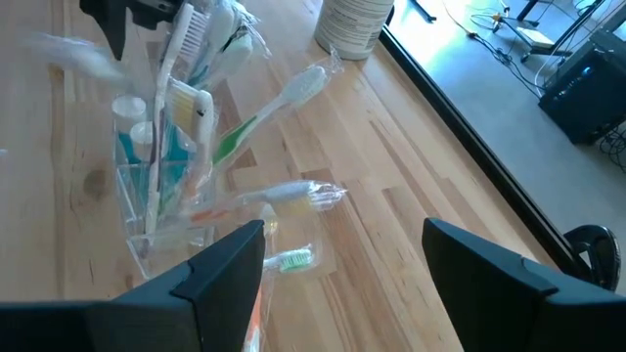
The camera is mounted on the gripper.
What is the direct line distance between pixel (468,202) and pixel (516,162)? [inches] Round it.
roughly 79 in
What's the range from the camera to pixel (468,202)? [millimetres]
Close to 411 mm.
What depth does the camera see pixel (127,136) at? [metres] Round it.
The depth is 0.23 m.
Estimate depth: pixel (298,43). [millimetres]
524 mm.
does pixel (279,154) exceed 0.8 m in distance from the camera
No
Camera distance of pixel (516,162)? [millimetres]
It's about 2078 mm away.
